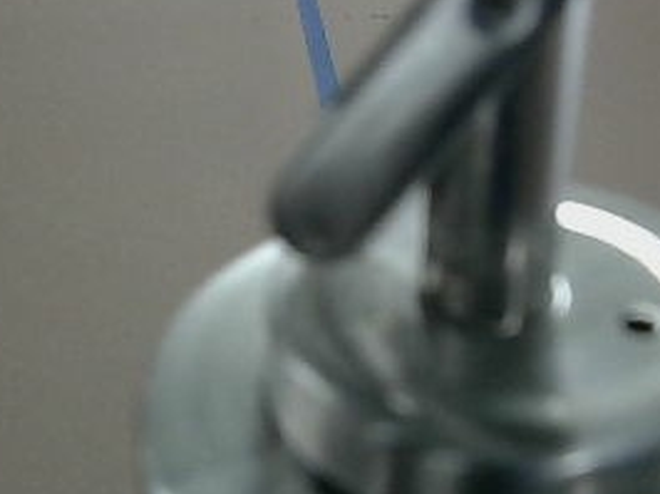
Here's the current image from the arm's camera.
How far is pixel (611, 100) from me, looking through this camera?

0.483 m.

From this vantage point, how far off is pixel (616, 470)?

0.130 m.

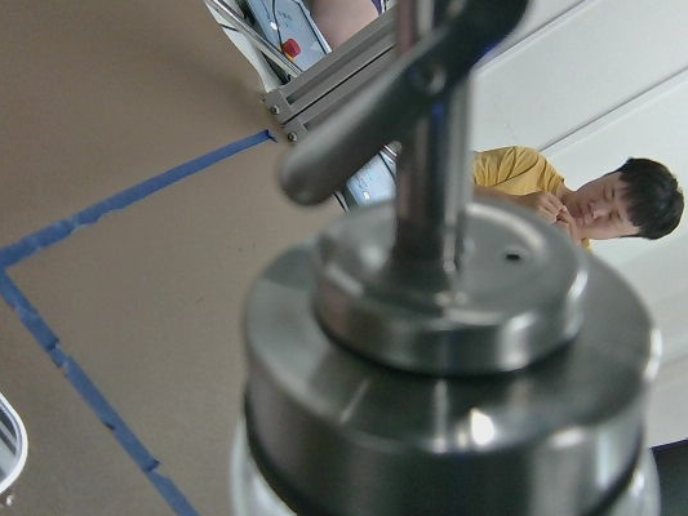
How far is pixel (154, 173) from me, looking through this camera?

0.427 m.

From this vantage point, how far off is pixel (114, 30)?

0.469 m.

